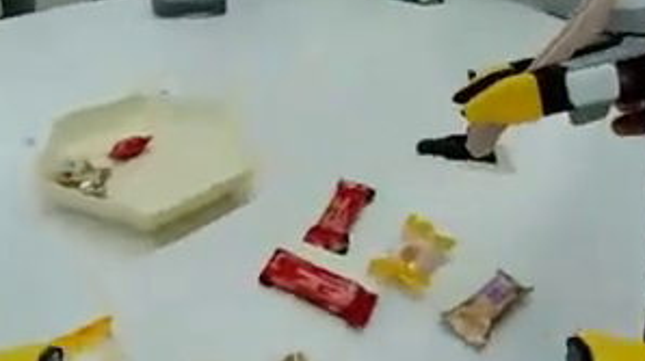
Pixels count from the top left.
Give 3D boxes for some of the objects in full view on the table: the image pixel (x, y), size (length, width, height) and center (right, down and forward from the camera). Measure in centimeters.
gold wrapped candy bar: [472, 321]; [7.7, 3.4, 1.6]; [12.8, 9.9, 32.7] cm
yellow wrapped candy: [425, 249]; [6.7, 4.4, 1.8]; [7.5, 6.3, 36.5] cm

